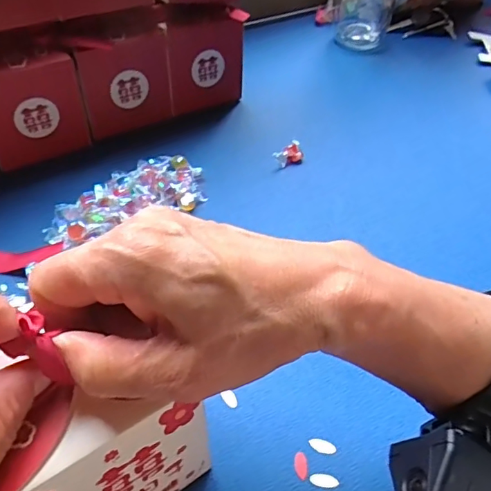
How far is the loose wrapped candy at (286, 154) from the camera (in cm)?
43.9
